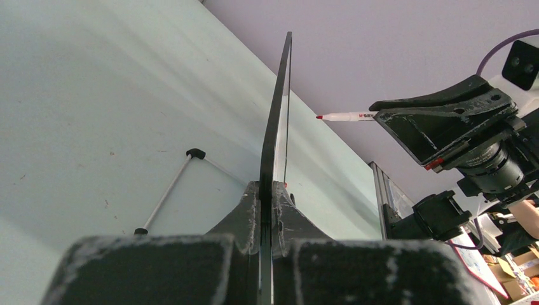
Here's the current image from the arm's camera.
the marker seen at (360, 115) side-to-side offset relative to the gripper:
10 cm right
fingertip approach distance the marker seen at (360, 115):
14 cm
